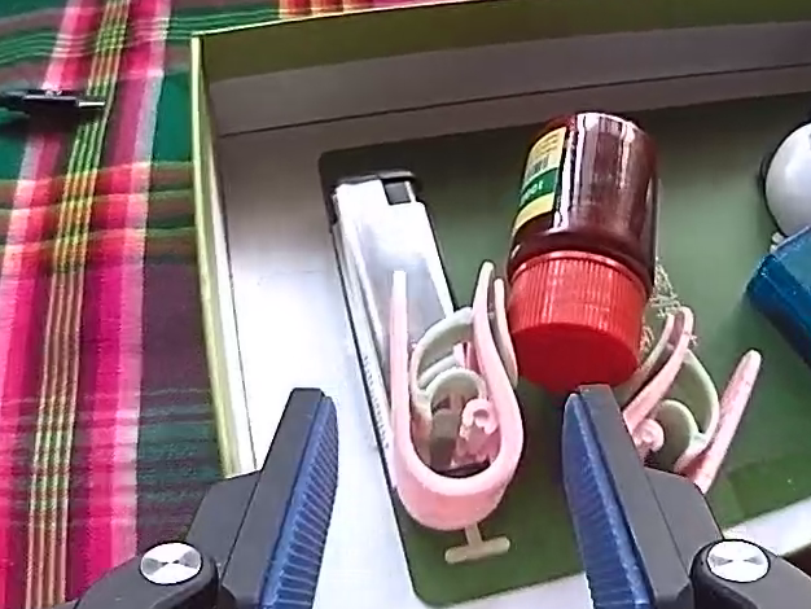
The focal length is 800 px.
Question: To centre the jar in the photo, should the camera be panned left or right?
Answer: Right

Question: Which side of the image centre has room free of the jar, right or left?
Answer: Left

